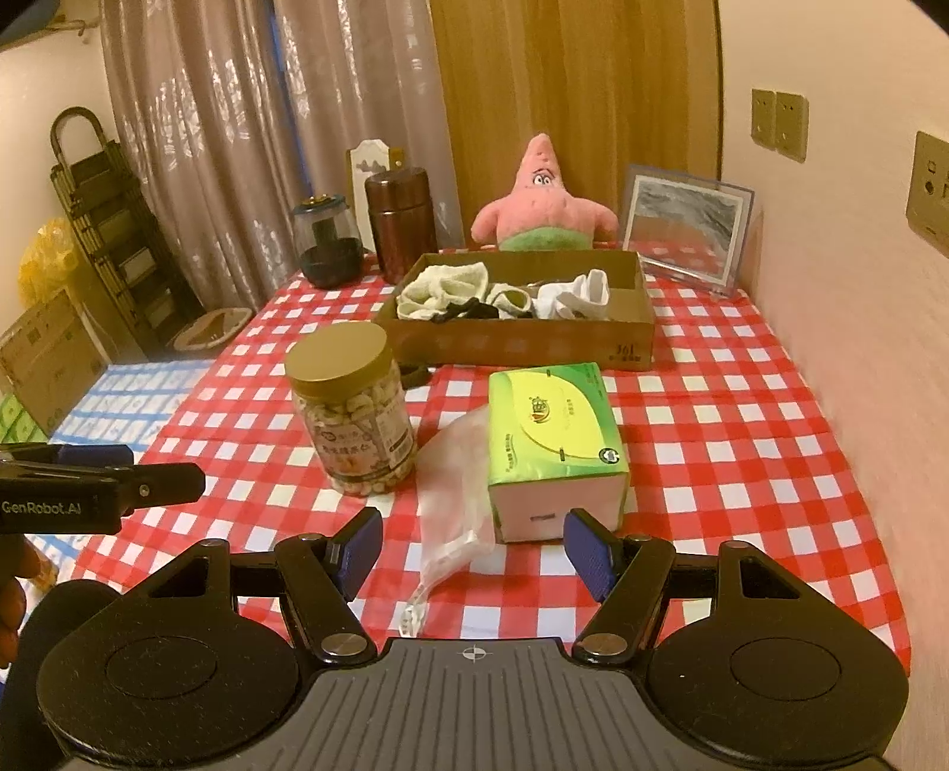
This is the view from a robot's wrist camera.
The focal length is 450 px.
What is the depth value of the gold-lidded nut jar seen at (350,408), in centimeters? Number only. 35.0
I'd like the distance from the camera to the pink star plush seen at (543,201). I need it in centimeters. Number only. 63.8
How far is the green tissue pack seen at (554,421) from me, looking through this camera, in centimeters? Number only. 32.8
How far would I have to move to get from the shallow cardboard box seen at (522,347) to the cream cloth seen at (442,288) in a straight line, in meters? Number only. 0.126
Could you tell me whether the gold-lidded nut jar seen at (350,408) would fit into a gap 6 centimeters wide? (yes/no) No.
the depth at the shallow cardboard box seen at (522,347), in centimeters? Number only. 50.7
